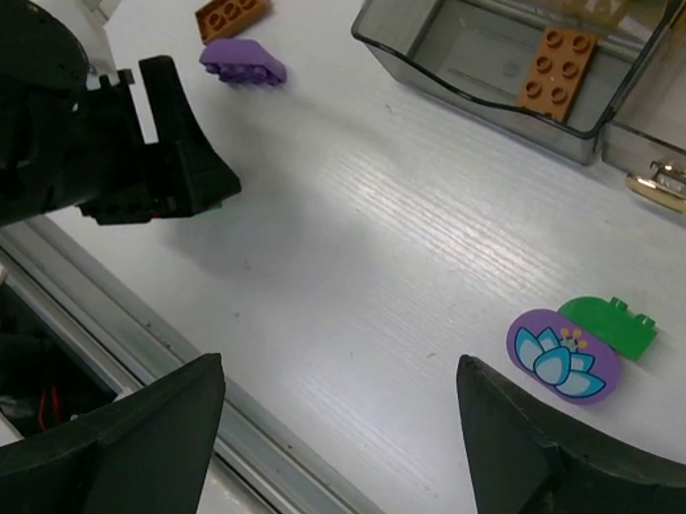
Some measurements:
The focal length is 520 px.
1. Within the frame, could more equal-width items be lined up side by side to the left of the small green curved brick at (x=629, y=334) than to its right? Answer in JSON.
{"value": "yes"}
2. Is the orange-brown plastic brick at (x=562, y=59) in the direction the gripper goes when it moves left in the camera image? Answer in JSON.
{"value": "no"}
3. If a tool must reach the small green curved brick at (x=629, y=334) from the side not facing the small curved purple plastic brick at (x=239, y=61), is that left or right, from the camera's view? Answer in JSON.
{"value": "right"}
